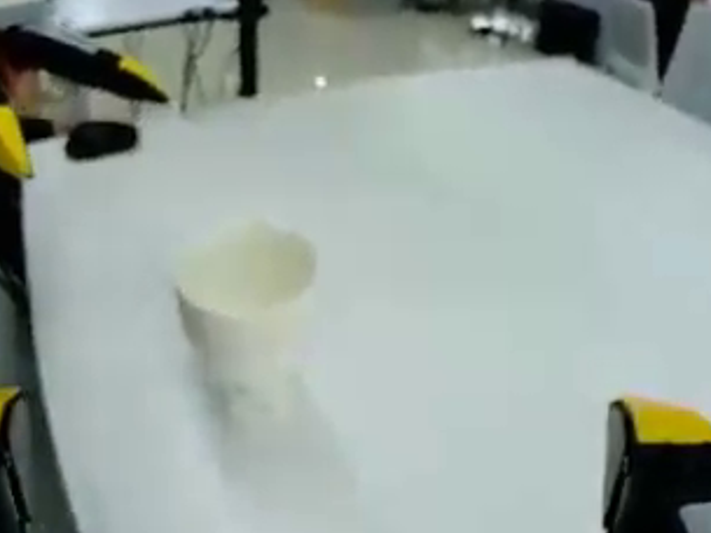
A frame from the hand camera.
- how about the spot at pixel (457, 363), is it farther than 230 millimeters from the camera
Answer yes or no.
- Yes.
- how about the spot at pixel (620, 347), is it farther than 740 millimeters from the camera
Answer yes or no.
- No.
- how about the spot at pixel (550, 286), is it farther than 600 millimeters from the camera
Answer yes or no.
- No.
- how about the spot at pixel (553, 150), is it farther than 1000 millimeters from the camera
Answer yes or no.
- No.
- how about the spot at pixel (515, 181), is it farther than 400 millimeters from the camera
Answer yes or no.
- Yes.
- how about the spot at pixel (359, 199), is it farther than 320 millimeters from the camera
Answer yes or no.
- Yes.
